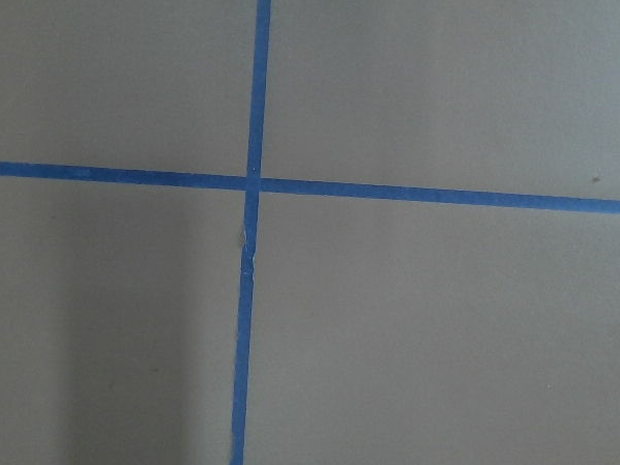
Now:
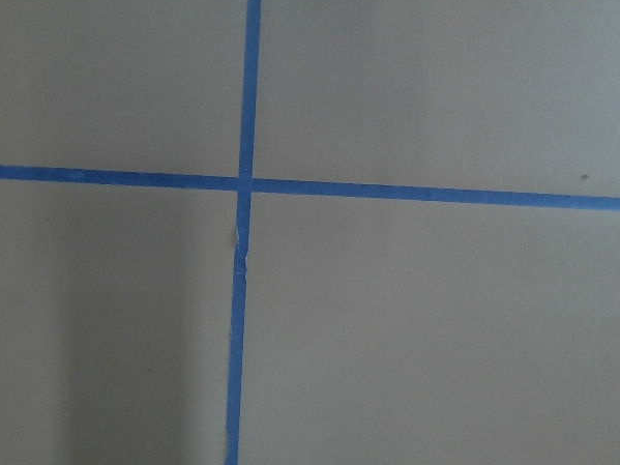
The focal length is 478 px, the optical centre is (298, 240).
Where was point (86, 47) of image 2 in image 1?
[94, 43]
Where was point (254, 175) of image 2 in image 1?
[262, 175]
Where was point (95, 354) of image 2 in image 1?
[101, 354]
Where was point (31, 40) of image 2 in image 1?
[38, 36]
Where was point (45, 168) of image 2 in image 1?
[51, 165]
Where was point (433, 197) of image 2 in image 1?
[442, 198]
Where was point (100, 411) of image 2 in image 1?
[105, 411]
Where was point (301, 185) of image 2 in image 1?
[310, 186]
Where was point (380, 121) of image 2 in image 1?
[390, 122]
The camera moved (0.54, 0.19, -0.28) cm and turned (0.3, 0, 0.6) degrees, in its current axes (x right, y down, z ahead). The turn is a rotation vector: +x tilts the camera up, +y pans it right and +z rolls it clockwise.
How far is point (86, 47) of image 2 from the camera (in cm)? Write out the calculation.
Match in image 1: (94, 43)
Lens distortion: small
Corrected for the turn = (94, 43) rotated by (-0.3, 0, -0.6) degrees = (92, 48)
Shift in x = 92 - 86 = 6 px, too small to triangulate
Depth: about 34.0 cm
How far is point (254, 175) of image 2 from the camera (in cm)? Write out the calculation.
Match in image 1: (262, 175)
Lens distortion: small
Corrected for the turn = (262, 175) rotated by (-0.3, 0, -0.6) degrees = (261, 178)
Shift in x = 261 - 254 = 7 px, too small to triangulate
Depth: about 34.9 cm
